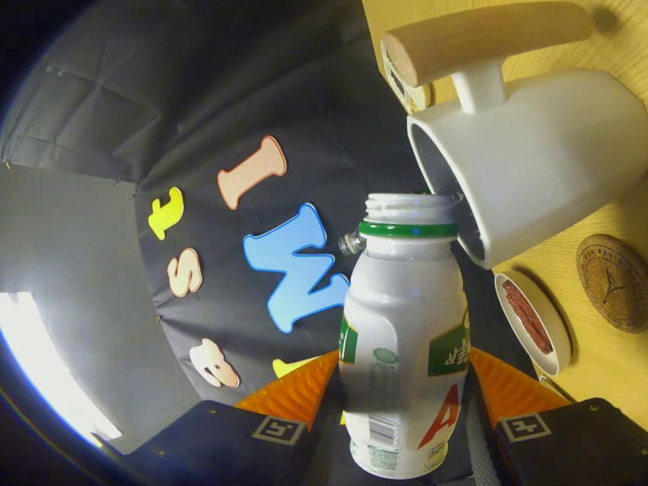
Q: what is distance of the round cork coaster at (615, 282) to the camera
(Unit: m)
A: 0.132 metres
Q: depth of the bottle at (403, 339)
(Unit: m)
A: 0.093 metres
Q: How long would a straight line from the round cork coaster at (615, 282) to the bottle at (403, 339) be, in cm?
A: 19.4 centimetres
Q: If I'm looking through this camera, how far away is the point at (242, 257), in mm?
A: 917 millimetres
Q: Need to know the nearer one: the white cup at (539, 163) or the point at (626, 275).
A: the white cup at (539, 163)
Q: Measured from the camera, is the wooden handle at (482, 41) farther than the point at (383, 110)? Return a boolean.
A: false
